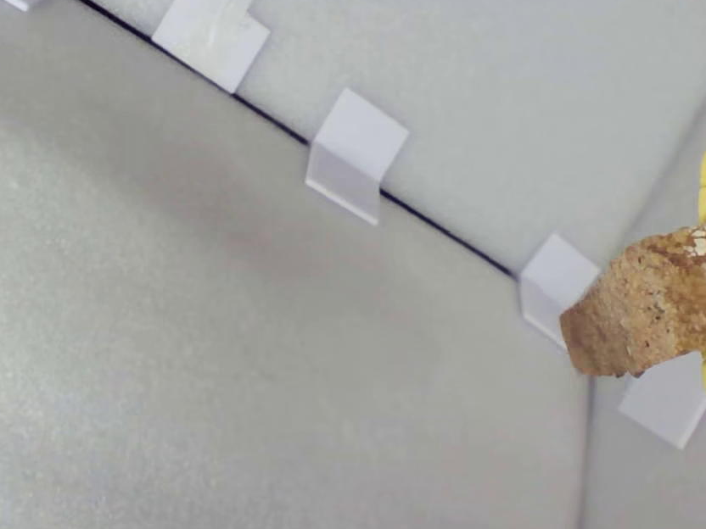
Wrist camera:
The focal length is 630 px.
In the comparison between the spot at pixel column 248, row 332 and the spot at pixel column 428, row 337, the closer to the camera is the spot at pixel column 248, row 332.
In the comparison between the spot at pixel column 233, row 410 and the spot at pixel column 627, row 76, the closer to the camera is the spot at pixel column 233, row 410.
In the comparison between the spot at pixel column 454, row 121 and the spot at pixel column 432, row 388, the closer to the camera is the spot at pixel column 432, row 388.
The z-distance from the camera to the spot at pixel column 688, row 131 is 0.485 meters.
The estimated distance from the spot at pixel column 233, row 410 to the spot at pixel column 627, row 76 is 0.372 meters.
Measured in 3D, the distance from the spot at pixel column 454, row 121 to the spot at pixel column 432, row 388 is 0.207 meters.
